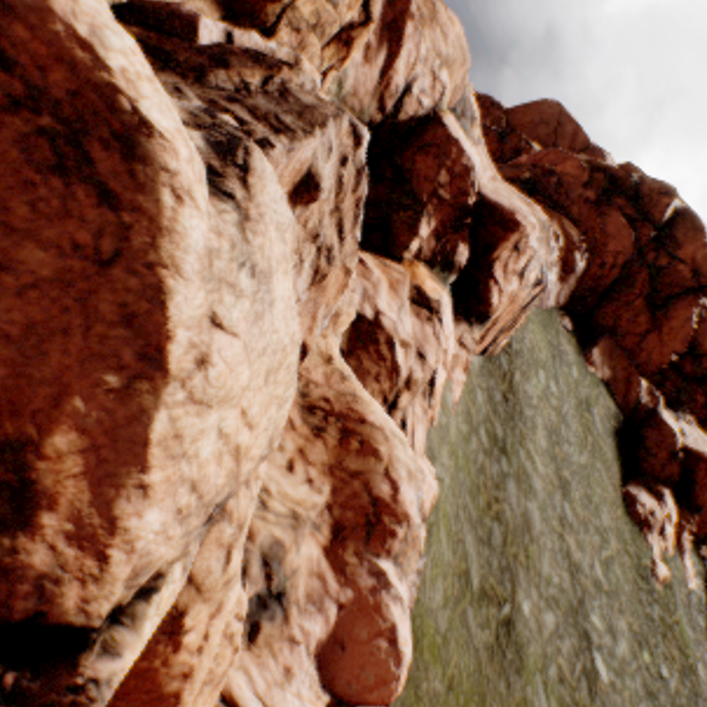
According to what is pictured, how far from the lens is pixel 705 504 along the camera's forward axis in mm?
50535

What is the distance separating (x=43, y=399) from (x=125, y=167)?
51.5 inches

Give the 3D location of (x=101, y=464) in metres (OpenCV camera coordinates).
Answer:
(-1.34, 0.58, 4.08)

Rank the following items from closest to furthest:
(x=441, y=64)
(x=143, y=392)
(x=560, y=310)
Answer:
1. (x=143, y=392)
2. (x=441, y=64)
3. (x=560, y=310)

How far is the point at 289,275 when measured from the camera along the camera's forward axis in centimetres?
569

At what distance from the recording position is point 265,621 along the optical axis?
14325 millimetres

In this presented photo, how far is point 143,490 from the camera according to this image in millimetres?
4190

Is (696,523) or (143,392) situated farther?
(696,523)

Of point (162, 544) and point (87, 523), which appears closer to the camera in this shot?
point (87, 523)

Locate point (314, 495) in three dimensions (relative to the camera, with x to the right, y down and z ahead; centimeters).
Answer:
(-79, 295, 1606)

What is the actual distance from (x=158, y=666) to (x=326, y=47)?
55.6 feet

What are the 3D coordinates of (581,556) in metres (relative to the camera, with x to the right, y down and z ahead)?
(11.20, 9.78, 36.94)

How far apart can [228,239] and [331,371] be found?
14.2 metres

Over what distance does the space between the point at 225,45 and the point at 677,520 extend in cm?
4772

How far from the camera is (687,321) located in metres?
51.3

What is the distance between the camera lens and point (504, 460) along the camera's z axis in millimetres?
32139

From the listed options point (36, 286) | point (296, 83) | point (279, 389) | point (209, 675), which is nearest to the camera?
point (36, 286)

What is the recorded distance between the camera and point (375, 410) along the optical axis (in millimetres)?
18182

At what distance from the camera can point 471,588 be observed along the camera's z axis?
2691 centimetres

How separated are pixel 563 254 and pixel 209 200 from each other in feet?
140

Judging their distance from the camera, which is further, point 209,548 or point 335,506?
point 335,506

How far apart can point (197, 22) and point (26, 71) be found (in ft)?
25.4

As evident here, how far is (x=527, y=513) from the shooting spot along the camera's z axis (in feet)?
107
